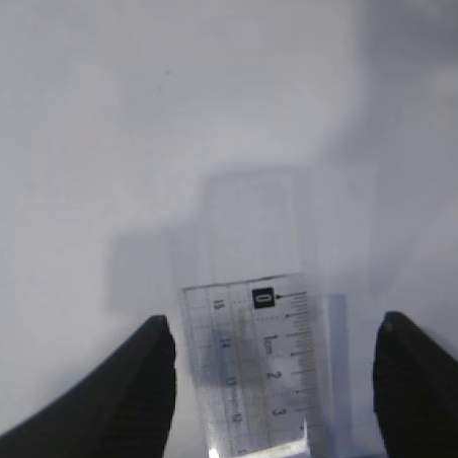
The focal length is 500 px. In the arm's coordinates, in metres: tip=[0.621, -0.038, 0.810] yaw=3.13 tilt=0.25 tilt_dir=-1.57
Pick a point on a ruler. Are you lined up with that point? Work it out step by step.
Ruler: at (254, 375)
Spot straight below the gripper: (271, 327)
Offset right in the picture ≈ -0.004 m
Offset up in the picture ≈ -0.012 m
Picture right, in the arm's axes = (cos(yaw), sin(yaw)) = (cos(3.13), sin(3.13)) = (-1.000, 0.012)
Picture up, in the arm's axes = (-sin(yaw), cos(yaw)) = (-0.012, -1.000)
Move = offset right * picture right + offset up * picture up = -0.004 * (-1.000, 0.012) + (-0.012) * (-0.012, -1.000) = (0.004, 0.012) m
Goal = tip + move = (0.621, -0.038) + (0.004, 0.012) = (0.625, -0.026) m
Distance to move = sqrt(0.004^2 + 0.012^2) = 0.013 m
Lined up (within 0.02 m)? 0.013 < 0.02, so yes
